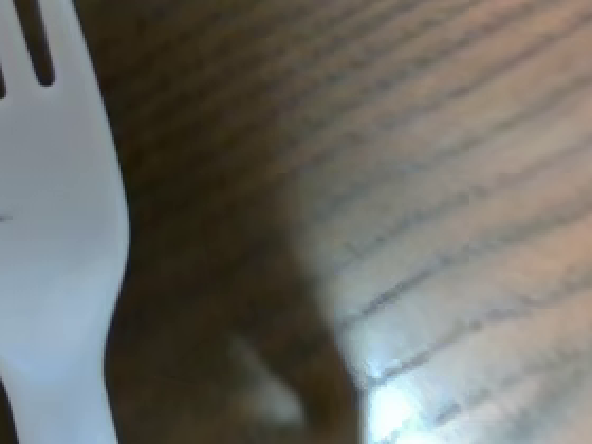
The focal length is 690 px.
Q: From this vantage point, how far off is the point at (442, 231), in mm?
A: 104 millimetres
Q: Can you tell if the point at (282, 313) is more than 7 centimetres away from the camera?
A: Yes
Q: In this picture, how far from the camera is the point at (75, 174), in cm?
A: 8.8 centimetres
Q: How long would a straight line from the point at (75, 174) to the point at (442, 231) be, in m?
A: 0.053 metres
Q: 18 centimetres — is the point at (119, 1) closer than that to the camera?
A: Yes
